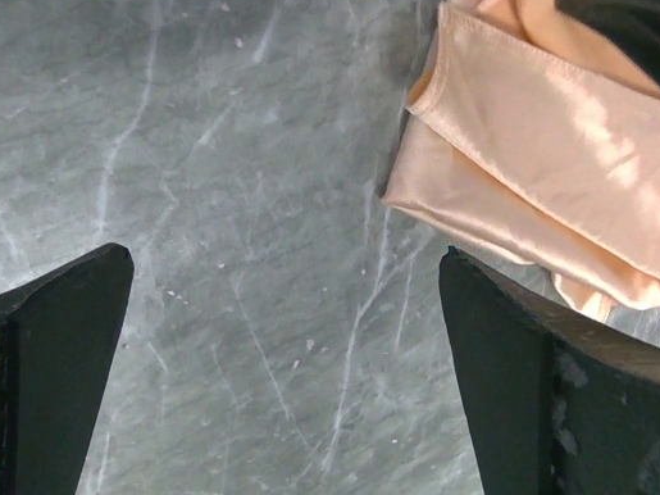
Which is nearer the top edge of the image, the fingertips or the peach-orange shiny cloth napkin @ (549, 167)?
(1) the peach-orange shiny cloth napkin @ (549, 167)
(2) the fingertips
1
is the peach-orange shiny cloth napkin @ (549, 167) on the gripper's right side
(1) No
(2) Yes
2
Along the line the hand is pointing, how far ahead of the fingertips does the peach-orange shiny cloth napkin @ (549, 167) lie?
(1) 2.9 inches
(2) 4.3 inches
2
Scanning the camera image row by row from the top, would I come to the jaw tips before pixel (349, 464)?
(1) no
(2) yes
2
